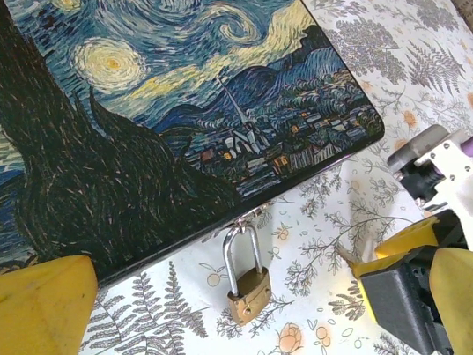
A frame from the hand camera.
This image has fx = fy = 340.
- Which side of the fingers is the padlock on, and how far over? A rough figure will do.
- left by 6 millimeters
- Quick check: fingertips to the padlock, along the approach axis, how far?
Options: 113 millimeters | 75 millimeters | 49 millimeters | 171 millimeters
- 75 millimeters
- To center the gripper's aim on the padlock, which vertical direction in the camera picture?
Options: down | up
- down
